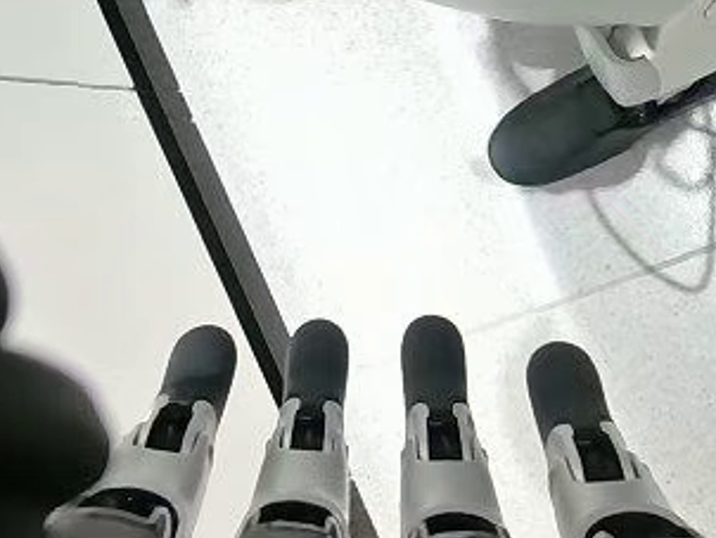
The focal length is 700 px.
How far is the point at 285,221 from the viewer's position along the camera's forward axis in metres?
0.634

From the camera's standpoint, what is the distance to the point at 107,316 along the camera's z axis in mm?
472

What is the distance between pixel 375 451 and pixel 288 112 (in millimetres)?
304

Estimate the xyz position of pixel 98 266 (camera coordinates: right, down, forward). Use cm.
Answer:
(-17.9, -0.1, 48.3)

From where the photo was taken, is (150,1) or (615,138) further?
(150,1)

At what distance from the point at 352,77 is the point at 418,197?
0.112 metres

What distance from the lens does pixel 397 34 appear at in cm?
58.7

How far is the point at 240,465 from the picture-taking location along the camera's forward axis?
0.516 meters

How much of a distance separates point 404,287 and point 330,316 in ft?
0.237

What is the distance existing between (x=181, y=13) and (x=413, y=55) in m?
0.218

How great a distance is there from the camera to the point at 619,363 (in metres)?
0.556

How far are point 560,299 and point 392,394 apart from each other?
16.0 cm

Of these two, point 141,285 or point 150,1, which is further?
point 150,1

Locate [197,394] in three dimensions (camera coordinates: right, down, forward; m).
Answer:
(-0.029, 0.023, 0.125)

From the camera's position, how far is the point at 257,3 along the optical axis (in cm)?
62.4

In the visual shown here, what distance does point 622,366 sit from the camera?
55.5 centimetres

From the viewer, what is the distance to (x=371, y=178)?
1.985 ft

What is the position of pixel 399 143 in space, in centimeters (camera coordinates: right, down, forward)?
(3.3, -10.0, 59.5)

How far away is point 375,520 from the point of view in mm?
611

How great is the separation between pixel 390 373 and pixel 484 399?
3.28 inches
